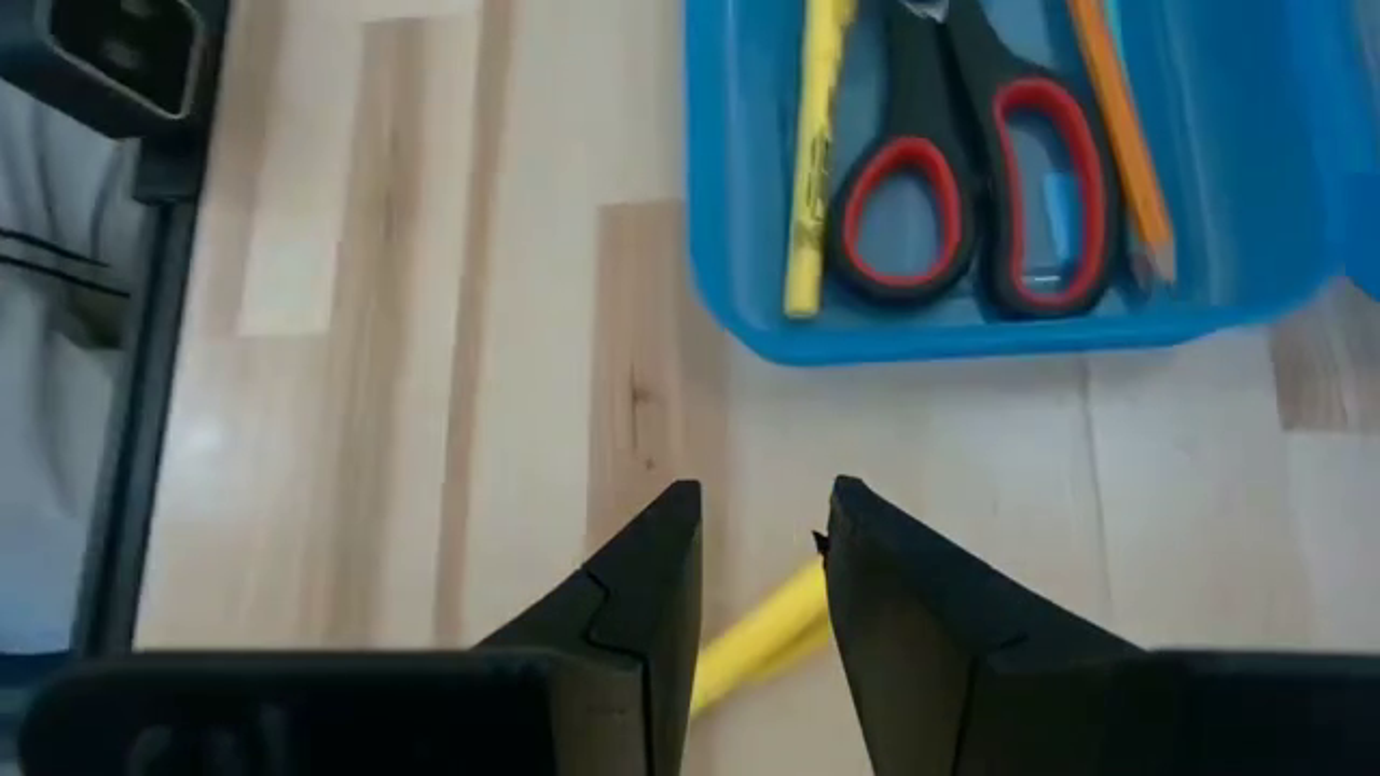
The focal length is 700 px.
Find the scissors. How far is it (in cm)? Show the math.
Pixel: (960, 76)
Opposite edges: (870, 144), (1114, 173)
Size in the image = √((1114 − 870)² + (173 − 144)²) = 246 px
Physical size ≈ 6.2 cm
Depth = focal length × physical size ÷ size in the image = 700 × 6.2 ÷ 246 = 17.6 cm
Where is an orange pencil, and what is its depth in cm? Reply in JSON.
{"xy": [1094, 39], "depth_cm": 18.6}
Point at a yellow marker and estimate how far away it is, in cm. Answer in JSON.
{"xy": [822, 67], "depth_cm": 19.5}
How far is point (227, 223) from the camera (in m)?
0.23
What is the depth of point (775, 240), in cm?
19.6
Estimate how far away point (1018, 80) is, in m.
0.19
